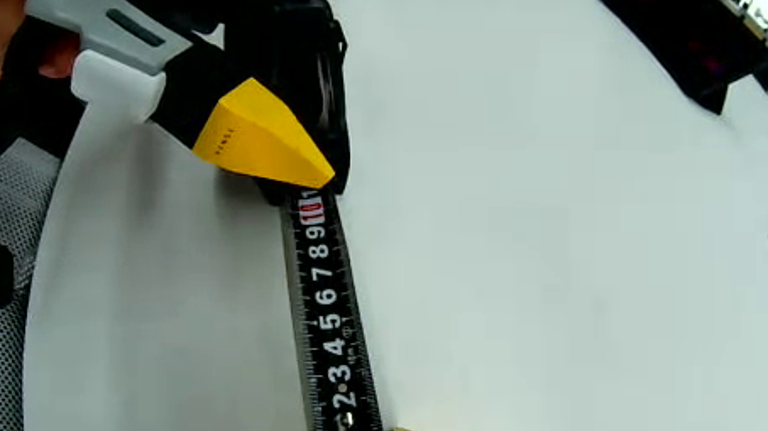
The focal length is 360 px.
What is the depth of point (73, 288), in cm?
15.2
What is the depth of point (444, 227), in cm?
15.6
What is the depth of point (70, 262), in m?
0.158
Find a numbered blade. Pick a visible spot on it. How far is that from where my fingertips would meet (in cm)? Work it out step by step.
Where the fingertips would meet: at (365, 417), depth ≈ 12.5 cm
Numbered blade: at (334, 357), depth ≈ 11.6 cm
Ahead = object depth - fingertip depth = 11.6 - 12.5 = -0.9 cm
Right of the fingertips ≈ -1.1 cm
Down from the fingertips ≈ -2.7 cm
Distance = √(ahead² + right² + down²) = √((-0.9)² + (-1.1)² + (-2.7)²) = 3.1 cm
